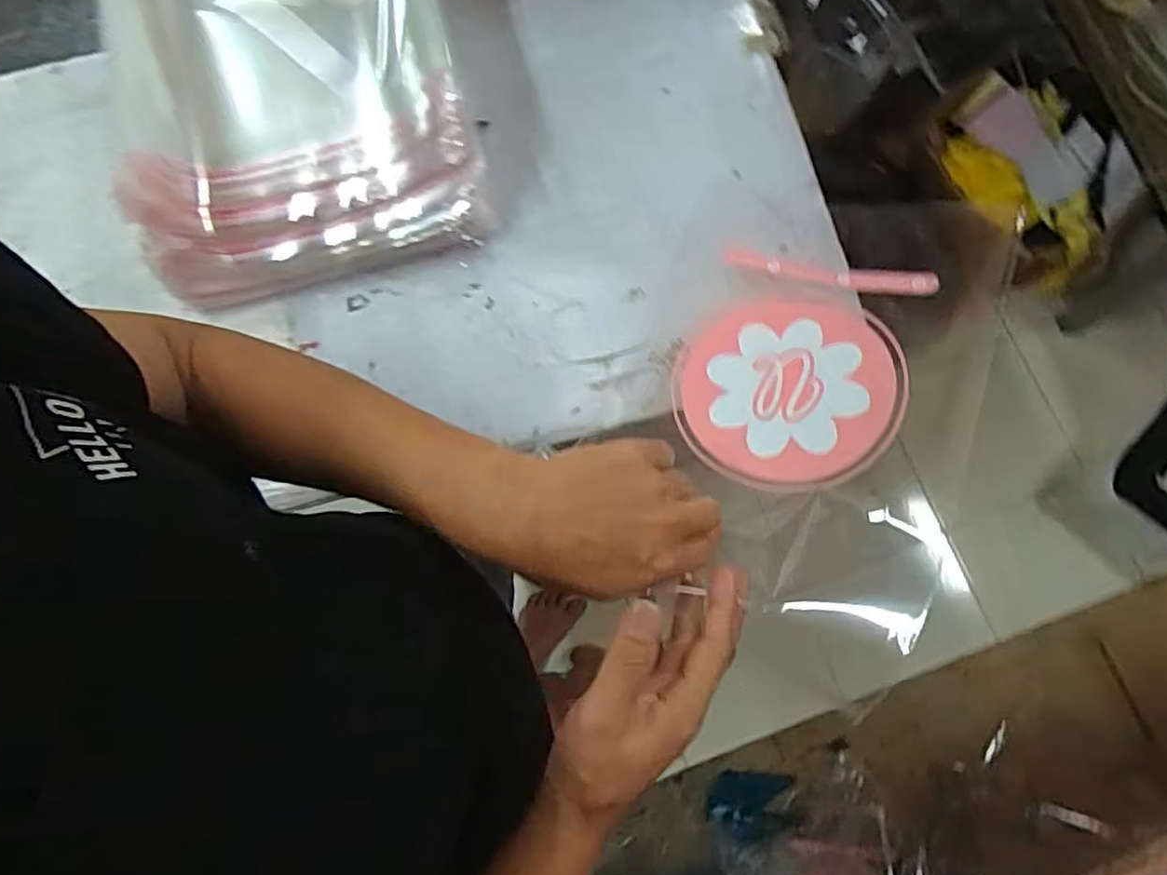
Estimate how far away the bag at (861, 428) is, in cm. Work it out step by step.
Endpoints: (867, 207), (776, 613)
True span ≈ 29.7 cm
Span in pixels = √((867 − 776)² + (613 − 207)²) = 416 px
Focal length ≈ 690 px
Depth = focal length × true span ÷ span in pixels = 690 × 29.7 ÷ 416 = 49.3 cm
